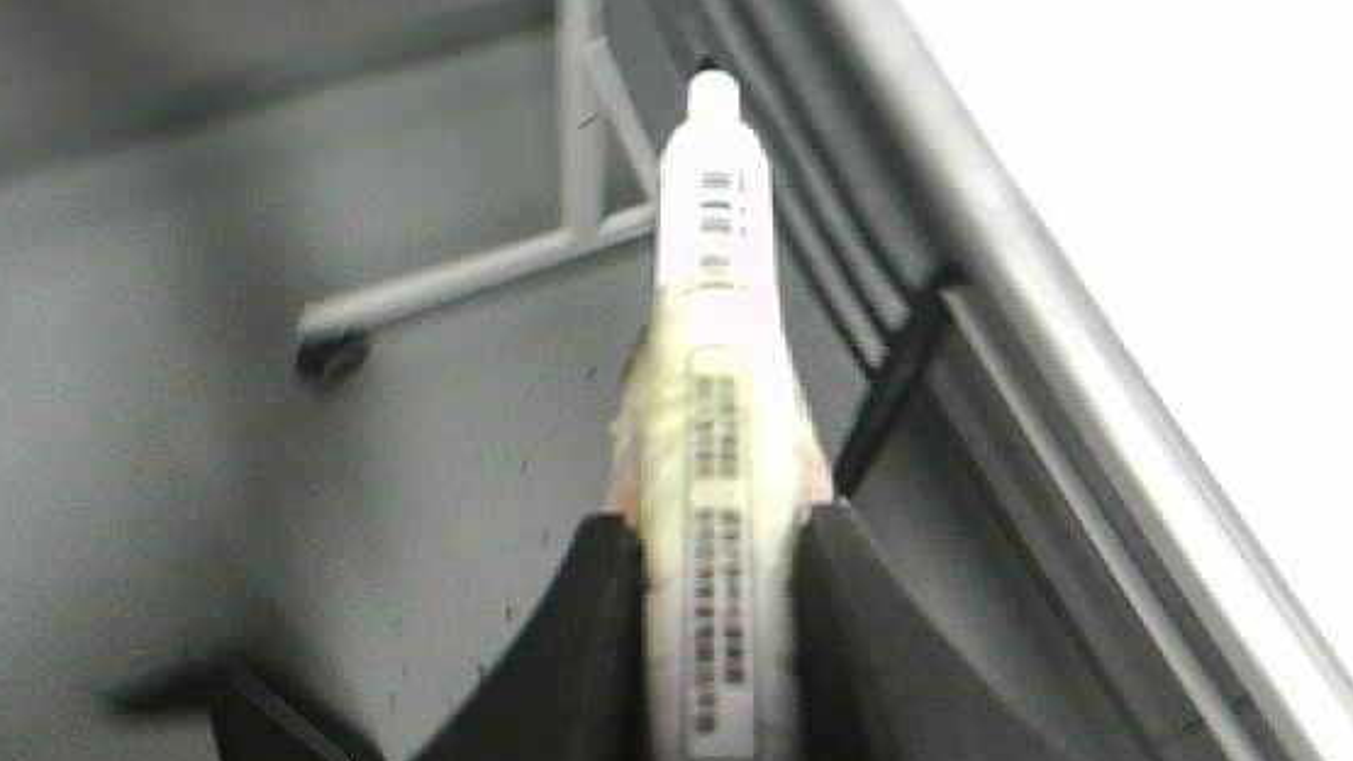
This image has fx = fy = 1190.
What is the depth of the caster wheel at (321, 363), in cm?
114.1
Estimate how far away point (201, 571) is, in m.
1.090
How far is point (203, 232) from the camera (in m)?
1.251
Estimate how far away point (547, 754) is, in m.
0.074
